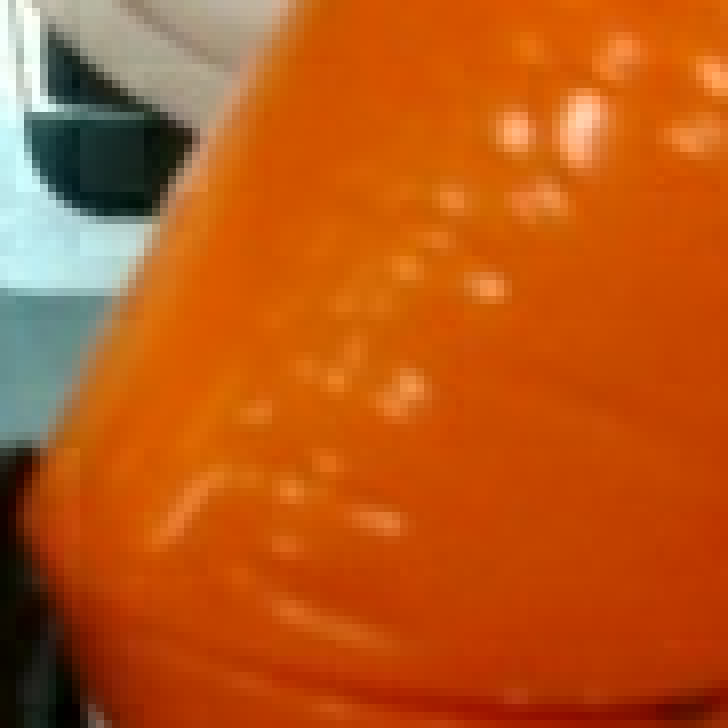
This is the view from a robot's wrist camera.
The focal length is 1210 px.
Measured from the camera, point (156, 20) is 20.3 centimeters away.
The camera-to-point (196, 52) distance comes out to 20.2 centimeters.
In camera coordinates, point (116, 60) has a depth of 20.0 centimeters.
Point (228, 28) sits 20.7 centimeters from the camera.
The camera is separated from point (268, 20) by 20.7 centimeters.
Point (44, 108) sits 22.2 centimeters from the camera.
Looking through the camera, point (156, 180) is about 22.6 centimeters away.
